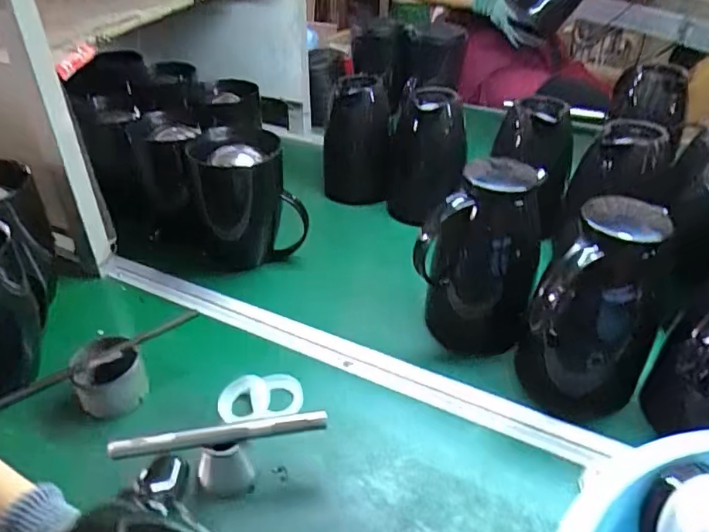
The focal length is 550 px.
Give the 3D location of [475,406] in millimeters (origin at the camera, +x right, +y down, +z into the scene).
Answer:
(134, 156, 624)

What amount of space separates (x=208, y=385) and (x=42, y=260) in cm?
31.3

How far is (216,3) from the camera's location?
0.990 meters

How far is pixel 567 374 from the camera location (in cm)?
63.3

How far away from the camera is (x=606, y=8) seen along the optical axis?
2051mm

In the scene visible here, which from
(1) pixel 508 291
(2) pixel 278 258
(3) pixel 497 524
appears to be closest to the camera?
(3) pixel 497 524

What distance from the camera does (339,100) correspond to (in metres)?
0.940

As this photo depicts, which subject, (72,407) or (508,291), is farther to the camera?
(508,291)

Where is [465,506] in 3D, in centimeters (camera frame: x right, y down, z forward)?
(10.5, 22.8, 53.0)

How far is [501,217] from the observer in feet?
2.112

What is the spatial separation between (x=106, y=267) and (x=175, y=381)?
0.266 m

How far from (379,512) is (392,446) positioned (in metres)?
0.072

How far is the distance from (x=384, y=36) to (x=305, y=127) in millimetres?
270

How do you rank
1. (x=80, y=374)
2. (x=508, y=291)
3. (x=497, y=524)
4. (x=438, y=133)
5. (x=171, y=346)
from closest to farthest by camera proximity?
1. (x=497, y=524)
2. (x=80, y=374)
3. (x=171, y=346)
4. (x=508, y=291)
5. (x=438, y=133)

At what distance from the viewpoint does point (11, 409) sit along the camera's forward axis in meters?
0.580

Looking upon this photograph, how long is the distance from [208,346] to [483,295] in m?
0.355

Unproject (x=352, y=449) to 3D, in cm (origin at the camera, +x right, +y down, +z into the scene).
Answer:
(-0.3, 19.0, 57.4)

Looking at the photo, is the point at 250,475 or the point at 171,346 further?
the point at 171,346

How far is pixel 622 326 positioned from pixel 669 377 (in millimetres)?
72

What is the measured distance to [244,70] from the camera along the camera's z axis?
44.69 inches

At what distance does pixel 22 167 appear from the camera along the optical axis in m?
0.701

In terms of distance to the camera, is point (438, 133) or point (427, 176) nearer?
point (438, 133)

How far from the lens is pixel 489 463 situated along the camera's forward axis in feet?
1.881
